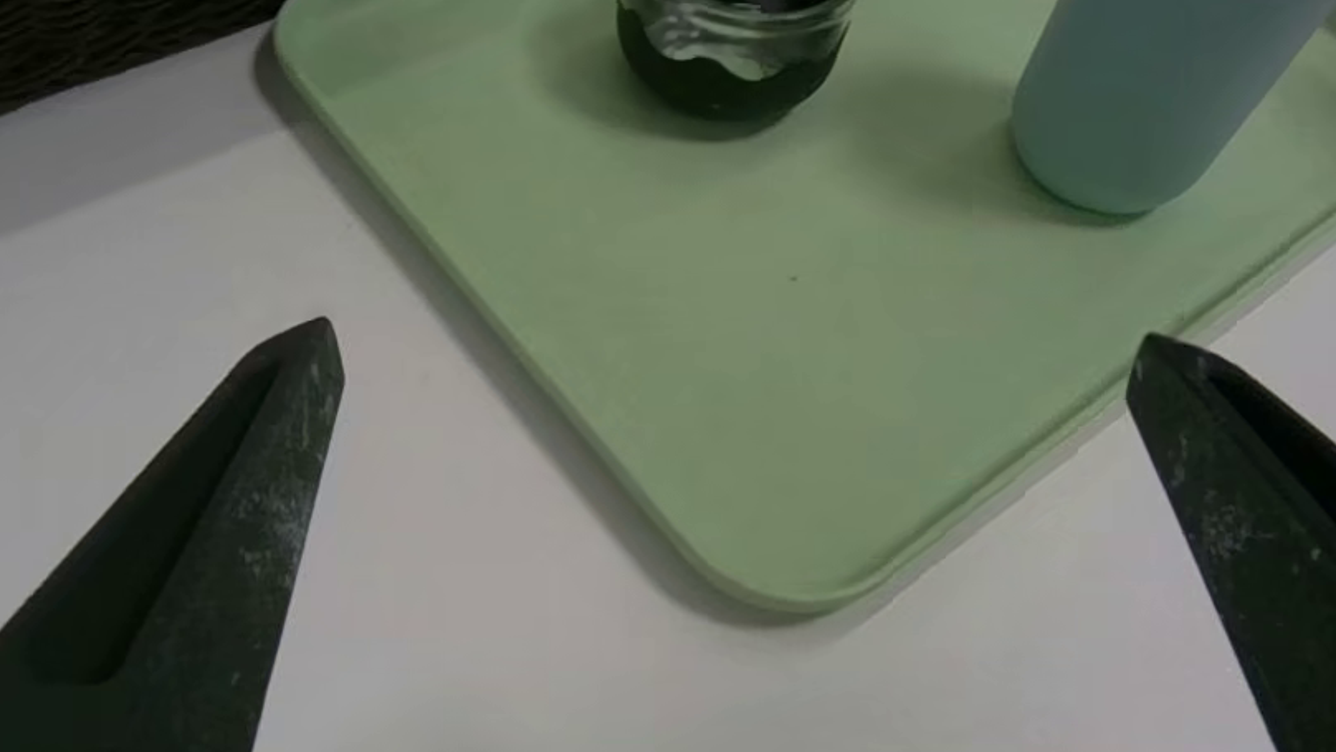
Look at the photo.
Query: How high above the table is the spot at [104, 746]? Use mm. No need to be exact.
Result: ~168 millimeters
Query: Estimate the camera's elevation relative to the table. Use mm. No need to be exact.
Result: ~241 millimeters
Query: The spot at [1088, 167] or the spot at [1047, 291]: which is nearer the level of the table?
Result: the spot at [1047, 291]
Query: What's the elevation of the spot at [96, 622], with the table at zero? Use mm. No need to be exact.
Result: ~162 millimeters
